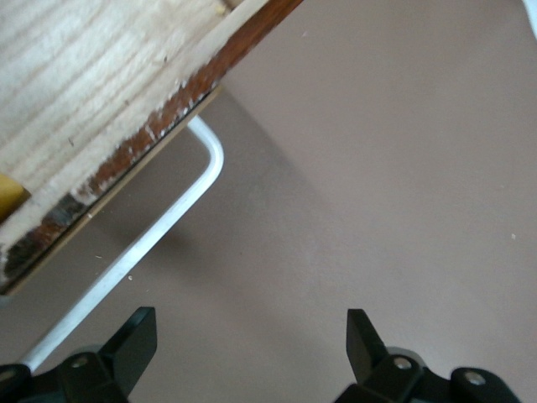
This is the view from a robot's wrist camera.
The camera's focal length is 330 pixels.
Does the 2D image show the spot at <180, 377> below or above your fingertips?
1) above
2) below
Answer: 2
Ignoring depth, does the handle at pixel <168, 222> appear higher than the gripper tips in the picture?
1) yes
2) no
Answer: 1
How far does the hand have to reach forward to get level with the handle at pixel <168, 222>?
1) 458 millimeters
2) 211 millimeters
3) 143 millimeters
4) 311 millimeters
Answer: 3
